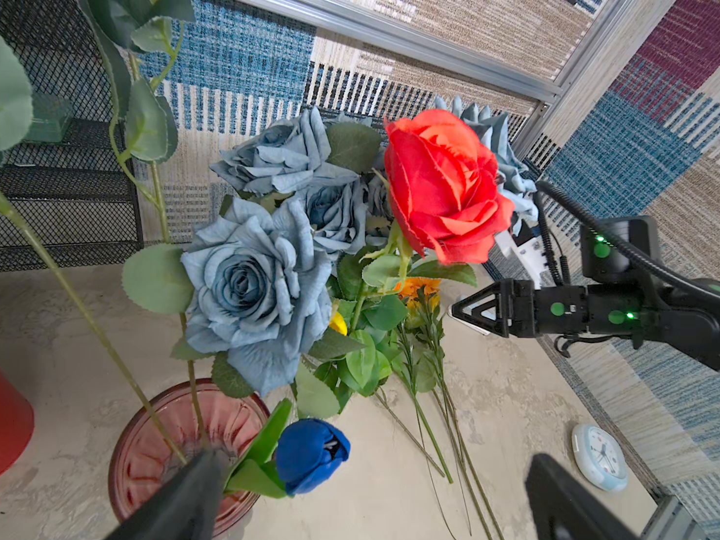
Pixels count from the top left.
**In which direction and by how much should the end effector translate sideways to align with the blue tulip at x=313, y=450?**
3.6 centimeters to the left

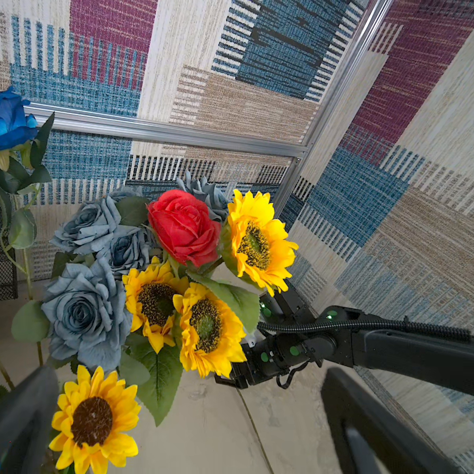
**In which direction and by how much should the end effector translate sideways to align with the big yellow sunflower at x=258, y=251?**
5.5 centimeters to the right

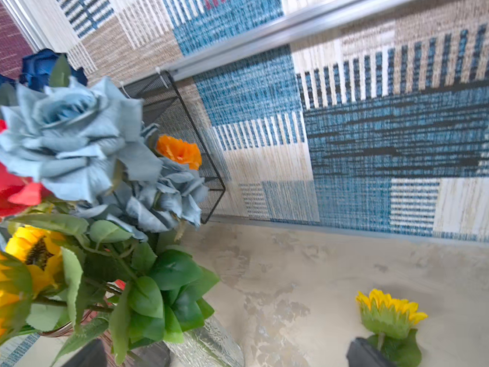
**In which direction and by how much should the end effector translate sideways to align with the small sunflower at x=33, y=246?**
17.3 centimeters to the left

